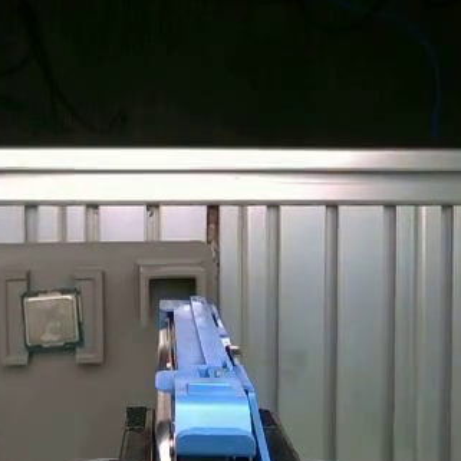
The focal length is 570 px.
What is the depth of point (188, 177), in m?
0.378
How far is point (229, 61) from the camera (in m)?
1.219
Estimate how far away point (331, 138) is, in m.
1.232
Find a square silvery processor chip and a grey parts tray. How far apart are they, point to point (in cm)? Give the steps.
Square silvery processor chip: at (49, 312), depth ≈ 35.5 cm
Grey parts tray: at (9, 388), depth ≈ 36.6 cm
Difference across the image ≈ 5.9 cm
Depth difference = 36.6 - 35.5 = 1.1 cm
Straight-line distance = √(difference across the image² + depth difference²) = √(5.9² + 1.1²) = 6.0 cm
